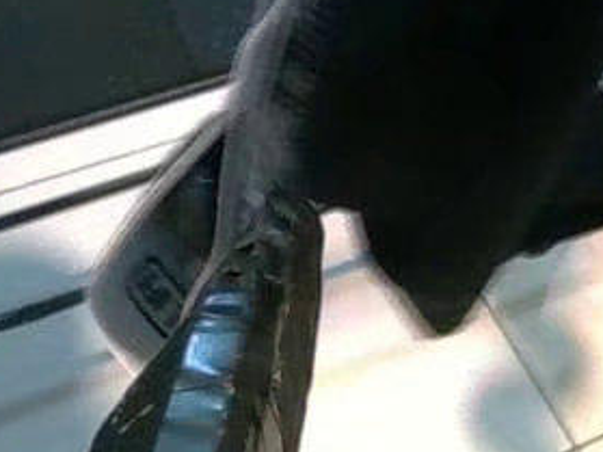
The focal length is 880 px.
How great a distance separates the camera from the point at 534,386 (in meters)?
0.782

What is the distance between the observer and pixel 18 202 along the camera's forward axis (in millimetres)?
953

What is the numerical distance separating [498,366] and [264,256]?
743 mm

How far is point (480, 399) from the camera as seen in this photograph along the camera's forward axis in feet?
2.560

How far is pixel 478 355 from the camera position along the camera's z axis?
0.807 m

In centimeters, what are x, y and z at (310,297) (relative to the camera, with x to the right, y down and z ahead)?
(0.1, 0.7, 9.6)

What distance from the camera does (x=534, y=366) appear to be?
79.4cm

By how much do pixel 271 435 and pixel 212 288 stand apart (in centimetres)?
1.5

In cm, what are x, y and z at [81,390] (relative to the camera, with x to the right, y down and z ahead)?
(-19.2, 14.2, 81.1)

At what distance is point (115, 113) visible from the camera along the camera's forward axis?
3.345 feet

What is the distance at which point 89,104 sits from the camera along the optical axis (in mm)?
1036

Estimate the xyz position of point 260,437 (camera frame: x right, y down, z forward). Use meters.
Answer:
(-0.003, 0.017, 0.073)

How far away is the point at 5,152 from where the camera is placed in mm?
1001

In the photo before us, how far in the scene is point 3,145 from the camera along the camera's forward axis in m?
1.003

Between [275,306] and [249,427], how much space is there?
14mm
